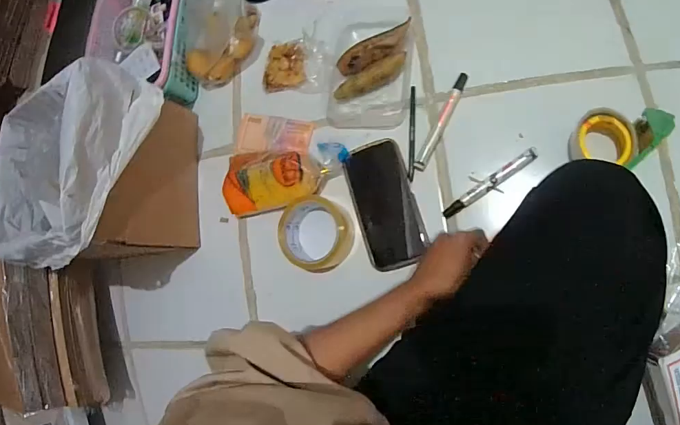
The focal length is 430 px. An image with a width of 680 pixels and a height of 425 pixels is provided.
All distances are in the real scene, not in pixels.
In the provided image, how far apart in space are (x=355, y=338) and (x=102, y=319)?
616mm

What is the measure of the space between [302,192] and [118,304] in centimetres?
45.0

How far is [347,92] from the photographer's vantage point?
58.7cm

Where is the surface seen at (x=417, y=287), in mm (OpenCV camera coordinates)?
(77, 76, 421)

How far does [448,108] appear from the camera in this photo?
0.547 meters

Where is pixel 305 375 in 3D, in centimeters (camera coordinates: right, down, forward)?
(-3.2, 13.3, 33.1)

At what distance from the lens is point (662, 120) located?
40.0 centimetres

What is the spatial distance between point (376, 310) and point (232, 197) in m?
0.309

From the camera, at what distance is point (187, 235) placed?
0.627 meters

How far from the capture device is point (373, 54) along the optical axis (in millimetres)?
563

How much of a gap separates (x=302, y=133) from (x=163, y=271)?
13.53 inches

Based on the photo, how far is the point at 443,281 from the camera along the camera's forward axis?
0.417 m

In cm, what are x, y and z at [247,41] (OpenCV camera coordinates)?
(-16.4, -27.9, 65.6)

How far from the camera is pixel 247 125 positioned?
660mm

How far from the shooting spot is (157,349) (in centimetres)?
67.9

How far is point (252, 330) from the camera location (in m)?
0.365
